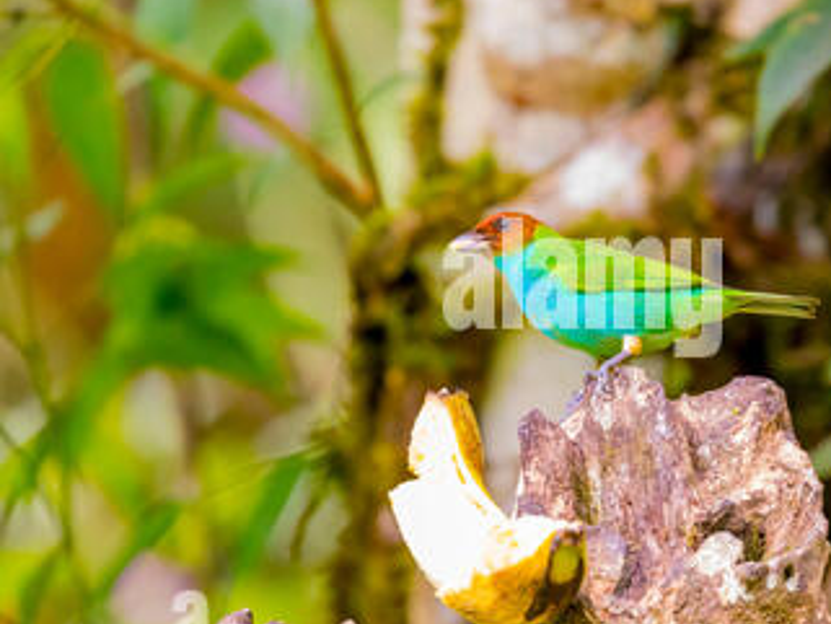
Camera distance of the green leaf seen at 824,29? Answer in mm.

around 928 mm

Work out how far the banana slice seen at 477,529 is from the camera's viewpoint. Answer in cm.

around 59.0 cm

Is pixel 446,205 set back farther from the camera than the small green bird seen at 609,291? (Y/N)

Y

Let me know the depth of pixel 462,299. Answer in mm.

around 1013 mm

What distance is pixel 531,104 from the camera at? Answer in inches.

around 44.7 in

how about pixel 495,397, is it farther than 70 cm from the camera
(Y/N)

Y

